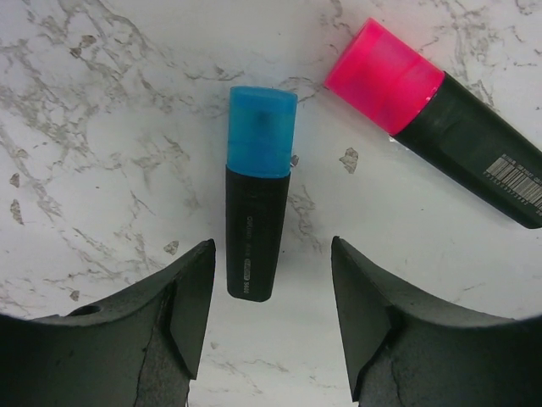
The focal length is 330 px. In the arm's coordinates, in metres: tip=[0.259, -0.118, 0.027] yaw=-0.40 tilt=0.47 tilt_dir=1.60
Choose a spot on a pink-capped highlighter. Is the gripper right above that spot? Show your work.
Pink-capped highlighter: at (411, 97)
Where the gripper would land: (273, 243)
Gap right in the image ≈ 0.049 m
Gap up in the image ≈ 0.065 m
Image right, in the arm's axes = (cos(yaw), sin(yaw)) = (cos(-0.40), sin(-0.40)) = (0.921, -0.389)
Image up, in the arm's axes = (-sin(yaw), cos(yaw)) = (0.389, 0.921)
Move = gap right × image right + gap up × image up = 0.049 × (0.921, -0.389) + 0.065 × (0.389, 0.921) = (0.070, 0.041) m
Target = tip + move = (0.259, -0.118) + (0.070, 0.041) = (0.329, -0.077) m
Length of the move = √(0.070² + 0.041²) = 0.081 m
Lined up (within 0.02 m)? 0.081 ≥ 0.02, so no
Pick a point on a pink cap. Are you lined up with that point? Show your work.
Pink cap: at (378, 75)
Where the gripper would land: (273, 243)
Gap right in the image ≈ 0.037 m
Gap up in the image ≈ 0.072 m
Image right, in the arm's axes = (cos(yaw), sin(yaw)) = (cos(-0.40), sin(-0.40)) = (0.921, -0.389)
Image up, in the arm's axes = (-sin(yaw), cos(yaw)) = (0.389, 0.921)
Move = gap right × image right + gap up × image up = 0.037 × (0.921, -0.389) + 0.072 × (0.389, 0.921) = (0.062, 0.052) m
Target = tip + move = (0.259, -0.118) + (0.062, 0.052) = (0.321, -0.066) m
Length of the move = √(0.062² + 0.052²) = 0.081 m
Lined up (within 0.02 m)? 0.081 ≥ 0.02, so no
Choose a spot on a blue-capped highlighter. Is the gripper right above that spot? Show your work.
Blue-capped highlighter: at (262, 112)
Where the gripper would land: (273, 243)
Gap right in the image ≈ -0.002 m
Gap up in the image ≈ 0.060 m
Image right, in the arm's axes = (cos(yaw), sin(yaw)) = (cos(-0.40), sin(-0.40)) = (0.921, -0.389)
Image up, in the arm's axes = (-sin(yaw), cos(yaw)) = (0.389, 0.921)
Move = gap right × image right + gap up × image up = -0.002 × (0.921, -0.389) + 0.060 × (0.389, 0.921) = (0.021, 0.056) m
Target = tip + move = (0.259, -0.118) + (0.021, 0.056) = (0.280, -0.062) m
Length of the move = √(0.021² + 0.056²) = 0.060 m
Lined up (within 0.02 m)? 0.060 ≥ 0.02, so no
